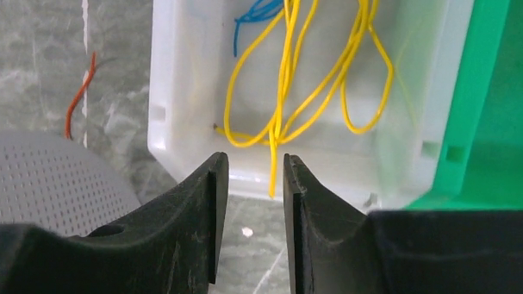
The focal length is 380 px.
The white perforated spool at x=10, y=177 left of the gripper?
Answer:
yes
